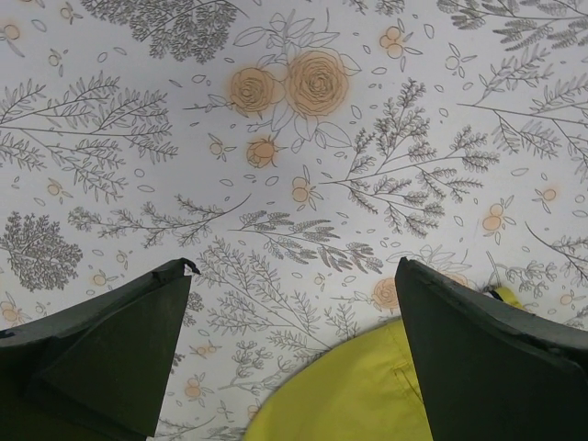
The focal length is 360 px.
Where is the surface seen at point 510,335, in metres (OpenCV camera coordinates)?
(0.040, 0.021, 0.067)

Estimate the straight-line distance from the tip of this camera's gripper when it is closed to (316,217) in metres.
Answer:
0.107

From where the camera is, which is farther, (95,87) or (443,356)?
(95,87)

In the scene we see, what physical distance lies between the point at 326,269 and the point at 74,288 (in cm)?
19.0

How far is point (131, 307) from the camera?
10.2cm

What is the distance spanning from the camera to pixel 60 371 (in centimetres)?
7.3

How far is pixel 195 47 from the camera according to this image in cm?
21.7

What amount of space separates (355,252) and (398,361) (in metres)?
0.088

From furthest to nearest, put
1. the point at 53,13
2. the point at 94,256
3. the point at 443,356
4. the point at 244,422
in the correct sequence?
the point at 244,422 → the point at 94,256 → the point at 53,13 → the point at 443,356

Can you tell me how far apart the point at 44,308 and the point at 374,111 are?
28.4 cm

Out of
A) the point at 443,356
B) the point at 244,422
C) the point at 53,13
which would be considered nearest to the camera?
the point at 443,356

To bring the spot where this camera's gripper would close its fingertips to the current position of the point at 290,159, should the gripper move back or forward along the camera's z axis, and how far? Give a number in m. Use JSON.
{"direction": "forward", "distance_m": 0.090}

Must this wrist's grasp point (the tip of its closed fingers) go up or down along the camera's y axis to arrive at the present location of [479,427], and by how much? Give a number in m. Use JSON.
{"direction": "down", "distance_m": 0.028}

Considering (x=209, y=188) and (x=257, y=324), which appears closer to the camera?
(x=209, y=188)

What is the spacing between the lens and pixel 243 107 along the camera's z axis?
22.9 cm

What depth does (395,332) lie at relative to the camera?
27.4 centimetres

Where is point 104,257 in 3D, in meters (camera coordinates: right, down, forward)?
(-0.140, 0.023, 0.262)

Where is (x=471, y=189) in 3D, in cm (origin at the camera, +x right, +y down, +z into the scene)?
(12.1, -2.5, 24.7)

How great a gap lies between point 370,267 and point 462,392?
0.590 ft

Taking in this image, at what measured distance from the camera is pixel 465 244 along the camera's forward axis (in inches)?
10.24

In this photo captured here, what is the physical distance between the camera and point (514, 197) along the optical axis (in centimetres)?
24.9

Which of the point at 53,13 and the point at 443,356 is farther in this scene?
the point at 53,13

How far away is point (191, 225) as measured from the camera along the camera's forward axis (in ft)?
0.835

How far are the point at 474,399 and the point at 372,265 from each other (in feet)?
0.609

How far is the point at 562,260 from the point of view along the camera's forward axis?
26.5 centimetres

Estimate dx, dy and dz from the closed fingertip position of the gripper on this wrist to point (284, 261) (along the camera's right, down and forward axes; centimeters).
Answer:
(-0.7, 0.9, 11.4)

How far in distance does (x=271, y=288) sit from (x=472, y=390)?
19.8 centimetres
